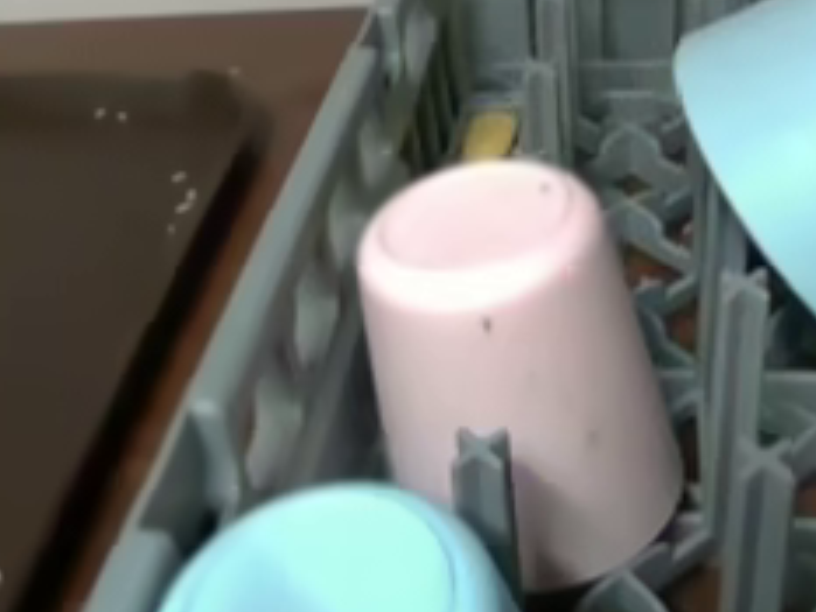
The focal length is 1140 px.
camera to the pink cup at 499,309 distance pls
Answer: Estimated at 9.4 inches.
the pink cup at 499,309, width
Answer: Around 2.4 inches, I'd say.
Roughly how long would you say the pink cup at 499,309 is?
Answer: Probably 4.0 inches.
